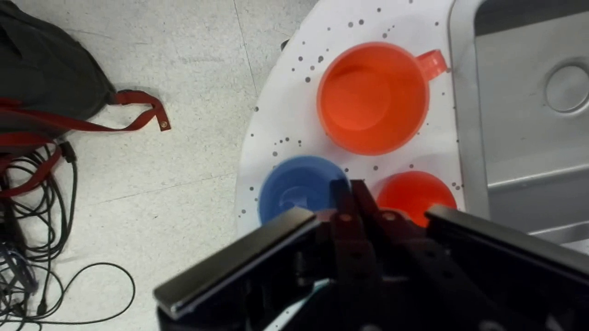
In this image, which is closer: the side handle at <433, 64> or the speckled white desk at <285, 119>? the side handle
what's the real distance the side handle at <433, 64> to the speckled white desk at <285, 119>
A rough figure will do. 9 cm
